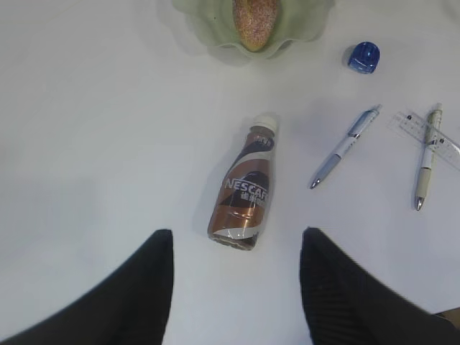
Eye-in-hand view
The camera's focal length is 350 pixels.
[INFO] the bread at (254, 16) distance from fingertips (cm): 40.4
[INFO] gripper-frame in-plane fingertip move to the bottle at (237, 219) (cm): right: 0.3, then down: 12.5
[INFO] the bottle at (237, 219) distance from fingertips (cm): 26.6
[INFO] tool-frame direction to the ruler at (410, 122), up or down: down
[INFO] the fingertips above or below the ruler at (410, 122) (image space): below
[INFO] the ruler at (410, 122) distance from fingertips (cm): 42.9
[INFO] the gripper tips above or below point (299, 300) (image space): above
